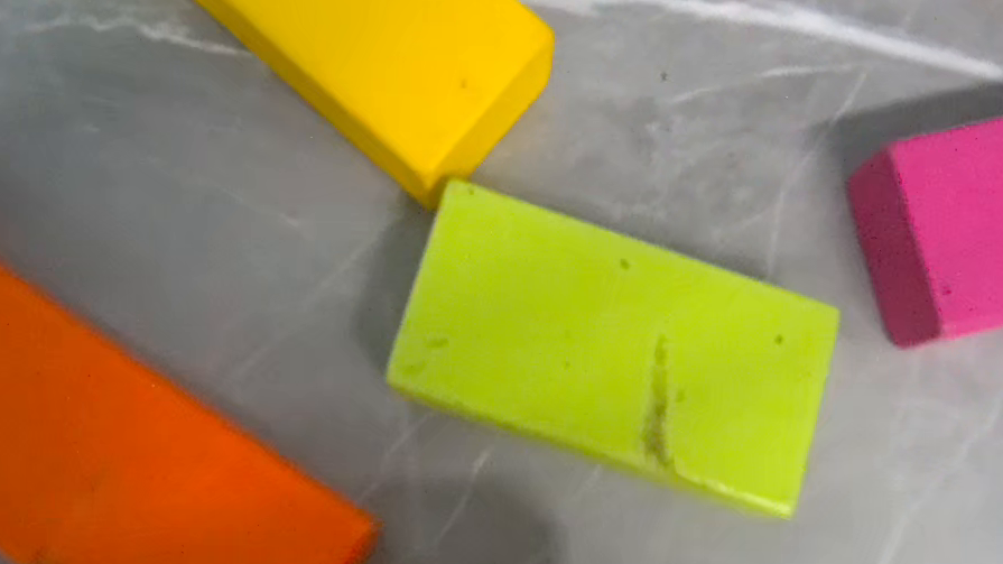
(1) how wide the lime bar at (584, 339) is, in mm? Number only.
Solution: 31
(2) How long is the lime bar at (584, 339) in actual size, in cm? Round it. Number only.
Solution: 6
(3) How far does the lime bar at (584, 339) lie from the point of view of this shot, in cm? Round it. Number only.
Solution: 11
